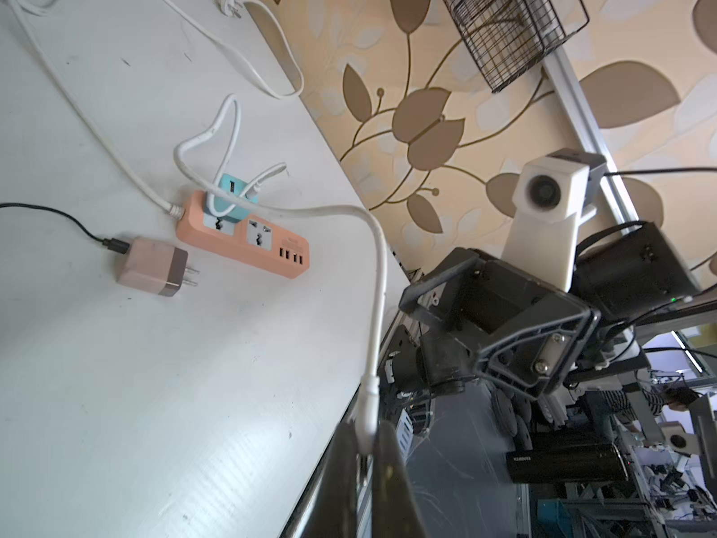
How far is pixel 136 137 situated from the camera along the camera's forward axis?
33.1 cm

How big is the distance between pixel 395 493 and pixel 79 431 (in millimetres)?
268

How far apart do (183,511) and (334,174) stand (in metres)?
0.521

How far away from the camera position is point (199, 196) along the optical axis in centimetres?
32.8

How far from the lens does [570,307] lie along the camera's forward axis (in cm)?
19.3

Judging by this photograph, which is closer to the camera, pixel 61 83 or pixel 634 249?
pixel 634 249

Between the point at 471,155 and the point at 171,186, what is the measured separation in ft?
1.764

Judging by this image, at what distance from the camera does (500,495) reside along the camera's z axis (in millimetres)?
635

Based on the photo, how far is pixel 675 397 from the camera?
1.985ft

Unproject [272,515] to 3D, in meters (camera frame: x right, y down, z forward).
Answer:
(-0.084, 0.225, 0.294)

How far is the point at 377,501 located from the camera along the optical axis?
64 millimetres

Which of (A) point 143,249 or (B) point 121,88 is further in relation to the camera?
(B) point 121,88

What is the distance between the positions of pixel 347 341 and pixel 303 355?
0.297ft

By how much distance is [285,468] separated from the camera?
1.053 feet

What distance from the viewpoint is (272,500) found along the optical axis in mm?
300

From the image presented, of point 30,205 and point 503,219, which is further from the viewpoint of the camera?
point 503,219

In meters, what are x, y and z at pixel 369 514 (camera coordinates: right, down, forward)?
(0.013, 0.282, 0.368)

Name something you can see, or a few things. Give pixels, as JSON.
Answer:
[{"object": "white cable plug", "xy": [367, 421]}]
